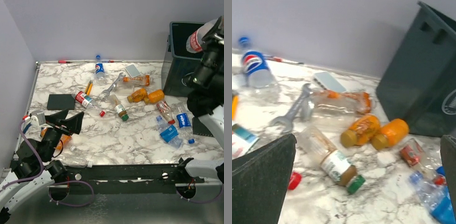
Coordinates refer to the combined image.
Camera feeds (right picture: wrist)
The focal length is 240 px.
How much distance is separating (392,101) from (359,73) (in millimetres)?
222

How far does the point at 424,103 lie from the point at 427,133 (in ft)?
0.581

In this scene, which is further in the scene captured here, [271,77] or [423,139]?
[423,139]

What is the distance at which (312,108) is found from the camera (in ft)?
1.916

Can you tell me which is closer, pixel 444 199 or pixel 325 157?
pixel 325 157

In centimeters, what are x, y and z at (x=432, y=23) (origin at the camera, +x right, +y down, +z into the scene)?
(24.2, -24.3, 63.7)

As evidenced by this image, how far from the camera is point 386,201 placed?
548 mm

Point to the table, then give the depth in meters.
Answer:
[364,196], 0.532 meters

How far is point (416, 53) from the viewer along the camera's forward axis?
696 mm

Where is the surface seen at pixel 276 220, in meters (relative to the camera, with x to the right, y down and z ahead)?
(-0.034, 0.055, 0.129)

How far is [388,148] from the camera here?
2.267 ft

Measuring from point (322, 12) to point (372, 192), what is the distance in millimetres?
528

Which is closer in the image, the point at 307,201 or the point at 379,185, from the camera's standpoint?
the point at 307,201

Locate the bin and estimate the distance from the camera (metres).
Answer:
(439, 82), 0.625 metres

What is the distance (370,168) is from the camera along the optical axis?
1.978 ft

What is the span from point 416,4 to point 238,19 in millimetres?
563

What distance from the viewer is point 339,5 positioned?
73.4 cm

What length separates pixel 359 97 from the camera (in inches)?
28.58

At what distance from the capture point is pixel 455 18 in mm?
918
